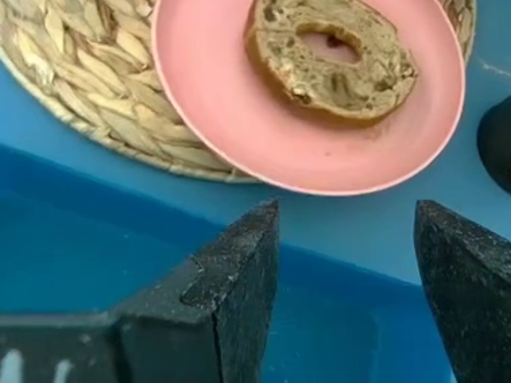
Moving forward 8.8 cm, would the gripper's fingertips stop short of the bagel seen at [331, 50]? Return a boolean.
True
To end up at the pink plate seen at [233, 73], should the bagel seen at [331, 50] be nudged left or right?
Left
Does pushing the gripper 10 cm ahead make its fingertips undershoot the pink plate seen at [233, 73]? Return a boolean.
True
